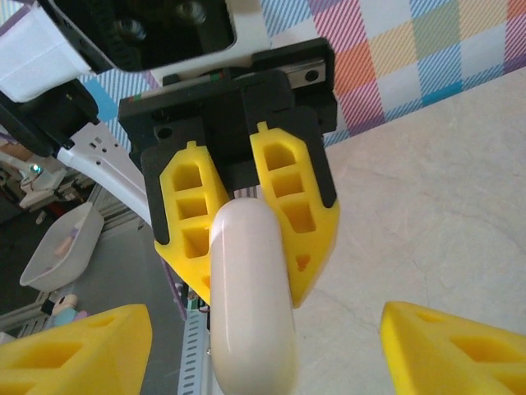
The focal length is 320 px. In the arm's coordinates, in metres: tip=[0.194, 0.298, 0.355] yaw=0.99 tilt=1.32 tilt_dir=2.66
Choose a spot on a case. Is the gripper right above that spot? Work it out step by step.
Case: pixel (251, 297)
Where the gripper would land: (264, 320)
Gap right in the image ≈ 0.004 m
Gap up in the image ≈ -0.002 m
Image right, in the arm's axes = (cos(yaw), sin(yaw)) = (cos(0.99), sin(0.99)) = (0.549, 0.836)
Image up, in the arm's axes = (-sin(yaw), cos(yaw)) = (-0.836, 0.549)
Move = gap right · image right + gap up · image up = 0.004 · (0.549, 0.836) + (-0.002) · (-0.836, 0.549) = (0.004, 0.002) m
New position = tip + move = (0.194, 0.298) + (0.004, 0.002) = (0.198, 0.300) m
Length of the move = √(0.004² + 0.002²) = 0.004 m
Lined up (within 0.02 m)? 0.004 < 0.02, so yes
